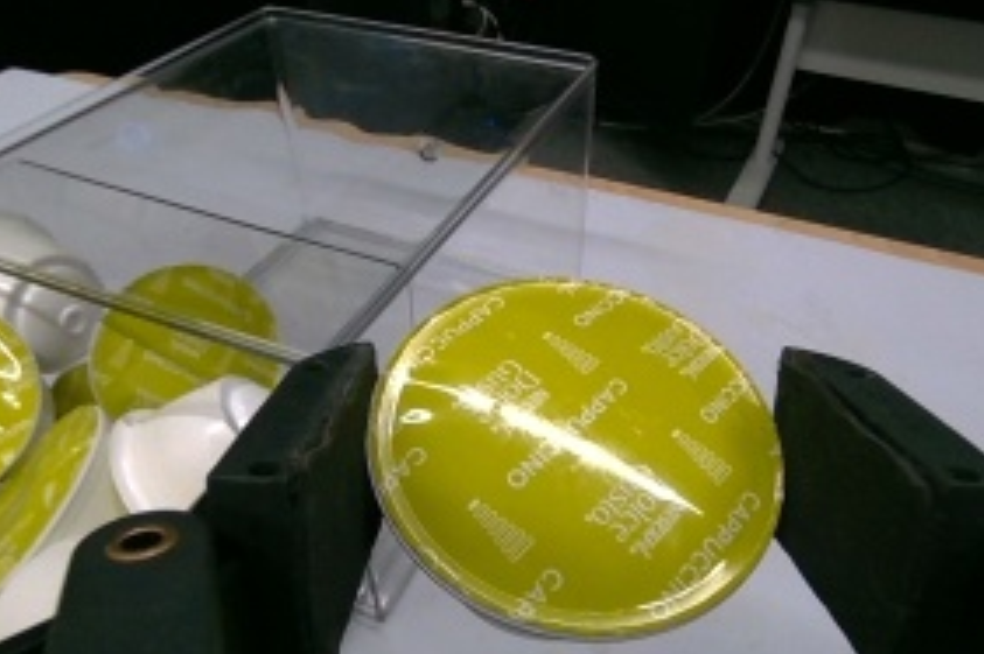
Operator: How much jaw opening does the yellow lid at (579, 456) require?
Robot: Probably around 49 mm.
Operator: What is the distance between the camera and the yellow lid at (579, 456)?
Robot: It's 89 mm away.
